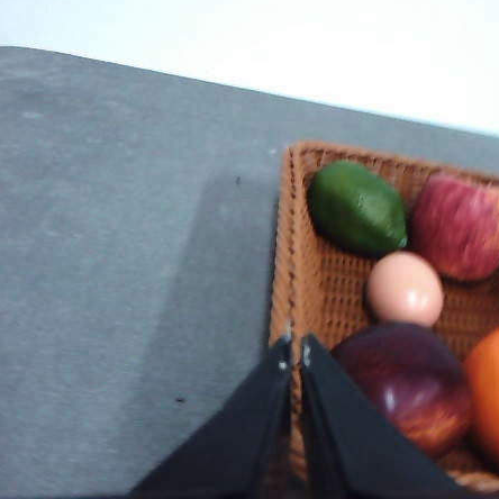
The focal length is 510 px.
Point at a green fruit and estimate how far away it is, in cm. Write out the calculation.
Location: (355, 207)
Endpoints: (313, 180), (406, 242)
Size in pixels = √((406 - 313)² + (242 - 180)²) = 112 px
True size ≈ 8.2 cm
Depth = focal length × true size / size in pixels = 510 × 8.2 / 112 = 37.3 cm
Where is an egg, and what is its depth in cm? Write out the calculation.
Location: (405, 291)
Endpoints: (368, 283), (442, 292)
Size in pixels = √((442 - 368)² + (292 - 283)²) = 75 px
True size ≈ 4.4 cm
Depth = focal length × true size / size in pixels = 510 × 4.4 / 75 = 29.9 cm
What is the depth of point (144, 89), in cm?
63.8
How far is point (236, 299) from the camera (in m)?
0.330
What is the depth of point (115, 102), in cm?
58.0
